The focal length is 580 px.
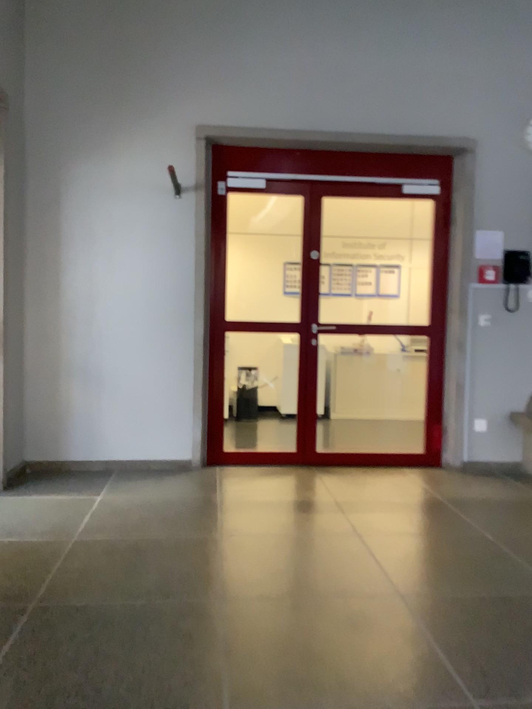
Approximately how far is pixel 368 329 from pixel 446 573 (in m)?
2.26

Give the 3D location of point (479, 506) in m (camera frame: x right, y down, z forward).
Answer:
(1.28, 0.96, 3.48)

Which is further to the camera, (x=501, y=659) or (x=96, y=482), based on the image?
(x=96, y=482)

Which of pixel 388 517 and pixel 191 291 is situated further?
pixel 191 291

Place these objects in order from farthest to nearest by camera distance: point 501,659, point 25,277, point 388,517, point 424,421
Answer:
point 424,421, point 25,277, point 388,517, point 501,659

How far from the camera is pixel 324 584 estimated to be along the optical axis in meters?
2.43

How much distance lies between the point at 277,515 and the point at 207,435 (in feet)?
3.86

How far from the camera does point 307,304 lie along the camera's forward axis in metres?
4.45

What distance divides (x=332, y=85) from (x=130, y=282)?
2.06 meters

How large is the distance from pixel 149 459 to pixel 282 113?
2.70 meters

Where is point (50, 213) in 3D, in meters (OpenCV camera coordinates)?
(-1.52, -0.94, 4.12)

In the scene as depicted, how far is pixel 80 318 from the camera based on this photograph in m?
4.19

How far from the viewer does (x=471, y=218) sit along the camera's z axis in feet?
14.5

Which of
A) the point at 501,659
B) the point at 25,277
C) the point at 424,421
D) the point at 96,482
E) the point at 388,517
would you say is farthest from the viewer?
the point at 424,421

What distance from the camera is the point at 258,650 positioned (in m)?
1.93

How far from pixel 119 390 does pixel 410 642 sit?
2801mm

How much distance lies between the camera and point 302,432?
4.48 m

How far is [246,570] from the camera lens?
254cm

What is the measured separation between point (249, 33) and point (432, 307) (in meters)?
2.43

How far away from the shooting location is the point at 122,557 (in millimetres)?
2656

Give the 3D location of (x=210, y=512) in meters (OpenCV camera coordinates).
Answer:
(-0.31, 0.94, 3.31)

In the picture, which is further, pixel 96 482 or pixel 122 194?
pixel 122 194

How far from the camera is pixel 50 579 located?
7.93ft
